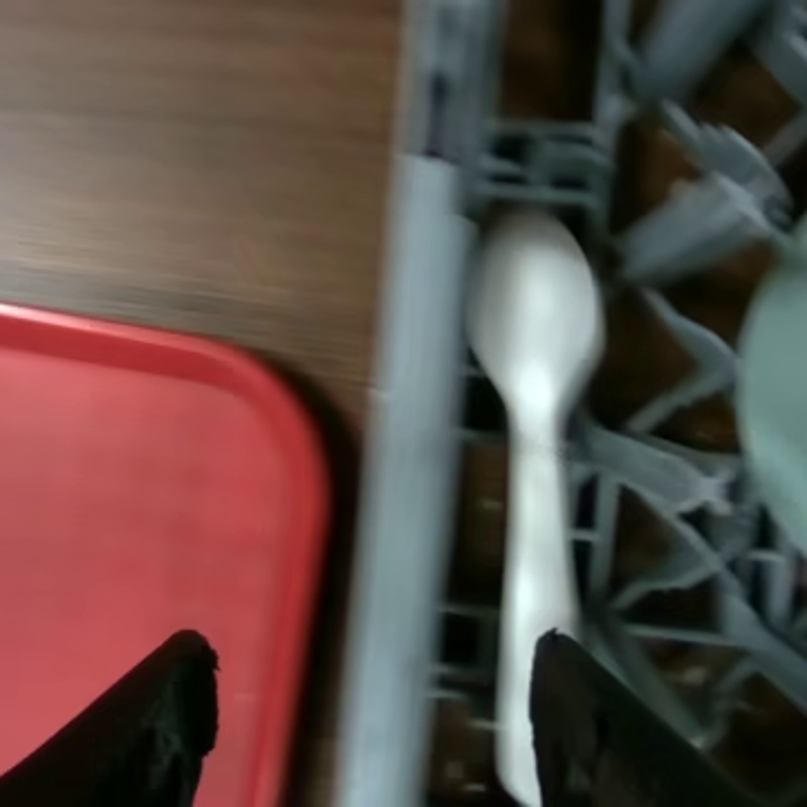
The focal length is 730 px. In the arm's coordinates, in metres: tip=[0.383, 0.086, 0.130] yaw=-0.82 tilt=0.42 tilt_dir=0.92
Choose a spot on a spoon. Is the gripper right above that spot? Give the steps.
Spoon: at (534, 314)
Going straight down, the gripper lands at: (387, 581)
Error right in the picture ~ 0.036 m
Error up in the picture ~ 0.058 m
Picture right, in the arm's axes = (cos(yaw), sin(yaw)) = (cos(-0.82), sin(-0.82)) = (0.682, -0.731)
Picture up, in the arm's axes = (-sin(yaw), cos(yaw)) = (0.731, 0.682)
Move = error right * picture right + error up * picture up = 0.036 * (0.682, -0.731) + 0.058 * (0.731, 0.682) = (0.067, 0.013) m
Goal = tip + move = (0.383, 0.086) + (0.067, 0.013) = (0.450, 0.099) m
Distance to move = sqrt(0.067**2 + 0.013**2) = 0.068 m
Lined up (within 0.02 m)? 0.068 >= 0.02, so no
